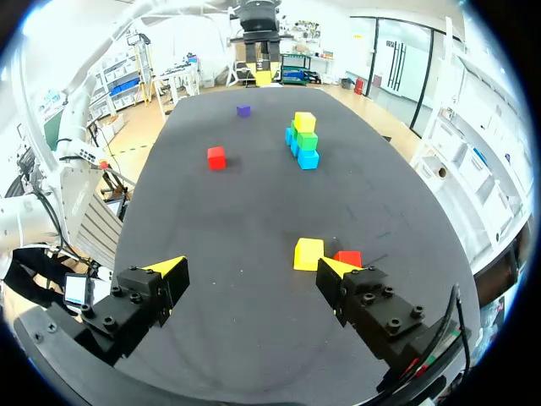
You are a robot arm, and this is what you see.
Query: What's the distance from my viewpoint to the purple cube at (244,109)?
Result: ~47.5 cm.
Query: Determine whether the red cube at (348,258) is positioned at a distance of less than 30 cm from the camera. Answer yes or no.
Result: Yes.
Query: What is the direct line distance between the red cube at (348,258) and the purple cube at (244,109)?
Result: ~46.2 cm.
